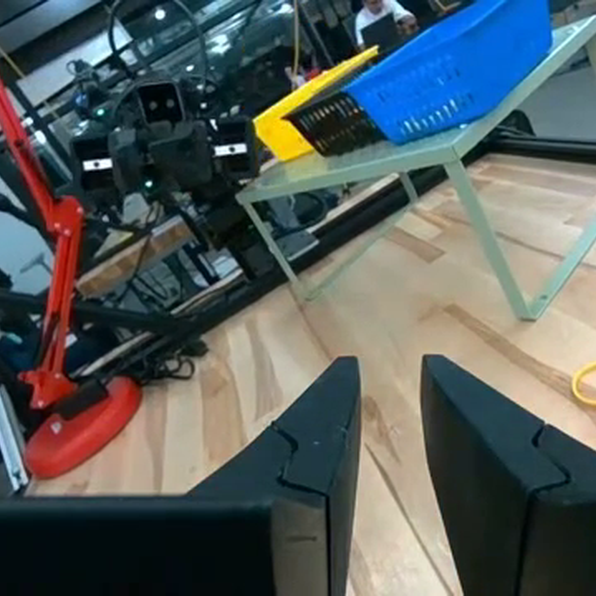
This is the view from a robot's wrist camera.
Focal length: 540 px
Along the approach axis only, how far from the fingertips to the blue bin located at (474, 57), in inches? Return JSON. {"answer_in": 12.9}
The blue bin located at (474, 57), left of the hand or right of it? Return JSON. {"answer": "right"}
